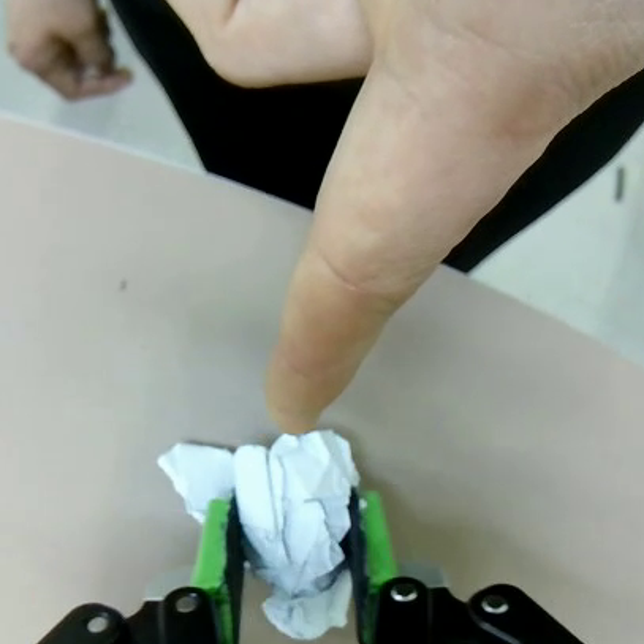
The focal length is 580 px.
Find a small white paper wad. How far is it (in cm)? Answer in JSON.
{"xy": [290, 515], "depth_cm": 15.0}
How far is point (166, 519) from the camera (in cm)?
17.9
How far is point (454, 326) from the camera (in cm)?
17.5
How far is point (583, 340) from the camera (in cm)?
17.0
